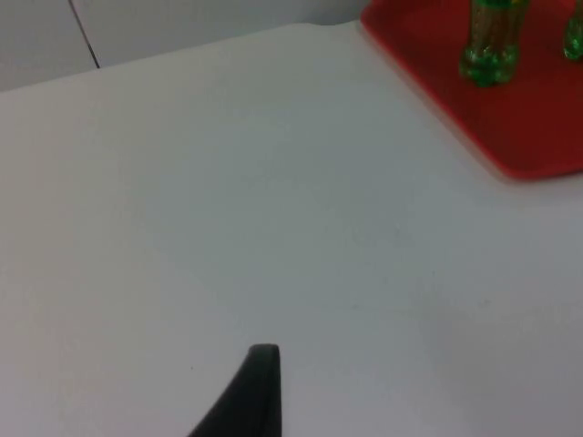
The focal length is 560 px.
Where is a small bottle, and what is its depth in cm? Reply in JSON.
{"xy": [488, 61], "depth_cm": 60.2}
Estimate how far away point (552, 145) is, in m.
0.555
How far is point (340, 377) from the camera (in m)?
0.421
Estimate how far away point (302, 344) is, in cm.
44.2
